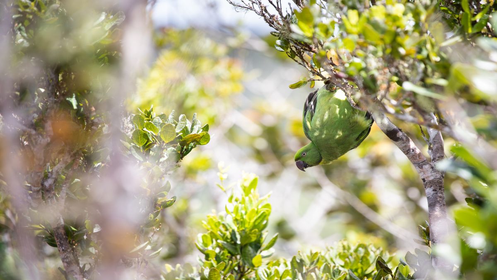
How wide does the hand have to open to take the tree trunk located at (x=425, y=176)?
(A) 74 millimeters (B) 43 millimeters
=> B
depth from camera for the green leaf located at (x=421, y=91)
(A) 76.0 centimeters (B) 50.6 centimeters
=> A
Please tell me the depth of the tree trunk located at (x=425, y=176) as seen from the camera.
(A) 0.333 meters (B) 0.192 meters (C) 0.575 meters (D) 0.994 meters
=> D
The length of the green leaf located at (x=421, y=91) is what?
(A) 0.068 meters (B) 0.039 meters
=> A
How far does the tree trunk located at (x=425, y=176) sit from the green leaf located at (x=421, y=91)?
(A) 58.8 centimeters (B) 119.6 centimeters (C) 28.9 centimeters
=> C
